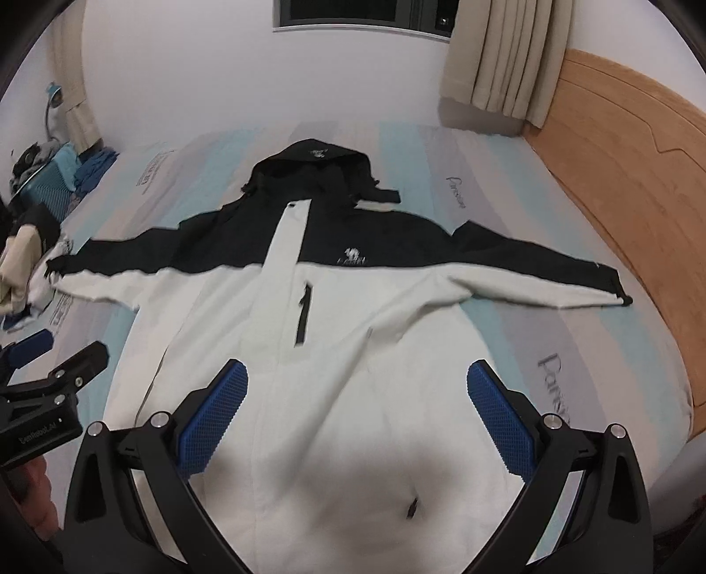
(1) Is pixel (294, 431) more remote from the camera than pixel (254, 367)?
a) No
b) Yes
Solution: a
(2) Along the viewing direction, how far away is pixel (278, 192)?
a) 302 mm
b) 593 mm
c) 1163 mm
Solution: b
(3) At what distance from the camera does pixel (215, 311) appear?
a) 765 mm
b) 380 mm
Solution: b
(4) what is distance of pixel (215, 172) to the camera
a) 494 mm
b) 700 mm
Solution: b
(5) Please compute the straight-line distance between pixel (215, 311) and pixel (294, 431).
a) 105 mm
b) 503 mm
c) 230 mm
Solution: c
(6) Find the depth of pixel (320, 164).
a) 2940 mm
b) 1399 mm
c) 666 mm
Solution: c
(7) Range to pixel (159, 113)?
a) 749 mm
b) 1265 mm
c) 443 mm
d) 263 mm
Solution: a
